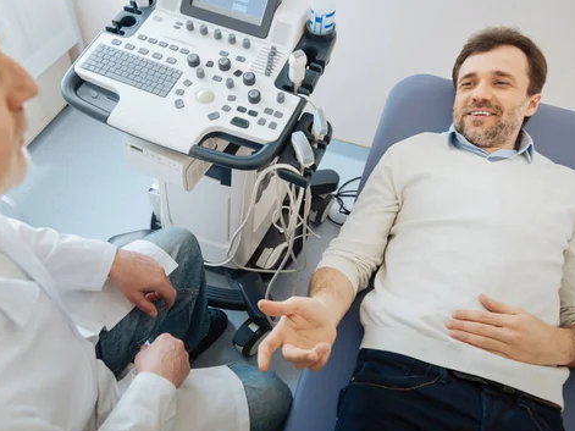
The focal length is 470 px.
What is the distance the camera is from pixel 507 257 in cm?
111

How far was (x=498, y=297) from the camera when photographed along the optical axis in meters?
1.10

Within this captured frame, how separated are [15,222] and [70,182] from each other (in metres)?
1.16

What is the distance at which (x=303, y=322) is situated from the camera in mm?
981

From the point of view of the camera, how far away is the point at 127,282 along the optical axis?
3.57 ft

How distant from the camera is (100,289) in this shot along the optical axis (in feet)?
3.57

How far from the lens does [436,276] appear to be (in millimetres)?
1119

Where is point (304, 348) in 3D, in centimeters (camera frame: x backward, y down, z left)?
(-96, 27, -3)

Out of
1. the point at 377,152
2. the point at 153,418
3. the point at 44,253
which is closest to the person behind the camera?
the point at 153,418

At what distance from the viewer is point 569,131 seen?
142cm

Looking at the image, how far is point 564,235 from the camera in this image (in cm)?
118

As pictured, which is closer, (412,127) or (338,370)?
(338,370)

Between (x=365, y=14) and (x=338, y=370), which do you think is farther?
(x=365, y=14)

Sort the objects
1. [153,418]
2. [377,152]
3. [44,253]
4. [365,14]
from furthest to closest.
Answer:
[365,14] → [377,152] → [44,253] → [153,418]

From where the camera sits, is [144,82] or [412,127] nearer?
[144,82]

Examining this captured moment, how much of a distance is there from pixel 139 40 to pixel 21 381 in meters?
0.94

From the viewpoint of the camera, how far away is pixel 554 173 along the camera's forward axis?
127 cm

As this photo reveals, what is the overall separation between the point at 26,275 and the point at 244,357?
890mm

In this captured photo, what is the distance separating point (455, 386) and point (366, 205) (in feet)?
1.61

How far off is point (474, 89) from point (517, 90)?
0.11m

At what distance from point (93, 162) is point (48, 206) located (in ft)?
1.01

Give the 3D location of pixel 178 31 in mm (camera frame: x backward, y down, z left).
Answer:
(-1323, -517, 306)

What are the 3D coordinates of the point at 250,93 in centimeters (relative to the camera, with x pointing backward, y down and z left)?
(-120, -31, 9)
